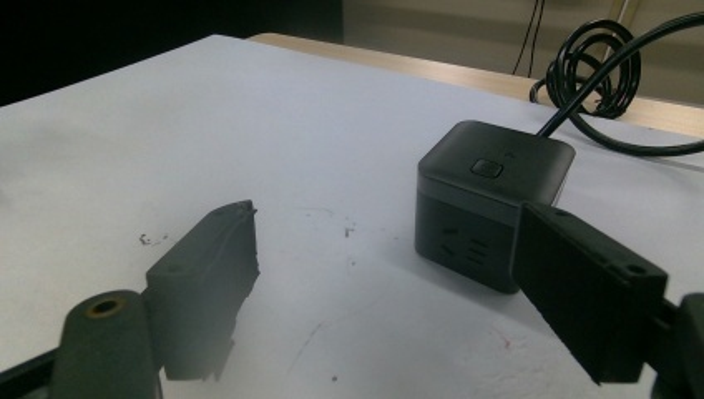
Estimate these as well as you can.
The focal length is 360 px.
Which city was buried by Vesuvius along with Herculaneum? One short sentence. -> Pompeii was buried by Vesuvius in 79 AD.
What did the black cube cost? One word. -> Unknown
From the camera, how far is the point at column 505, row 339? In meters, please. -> 0.158 meters
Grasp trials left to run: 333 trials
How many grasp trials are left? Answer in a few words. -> 333 trials left
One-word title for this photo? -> Tabletop
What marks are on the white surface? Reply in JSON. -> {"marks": ["small dark specks", "faint scratches"]}
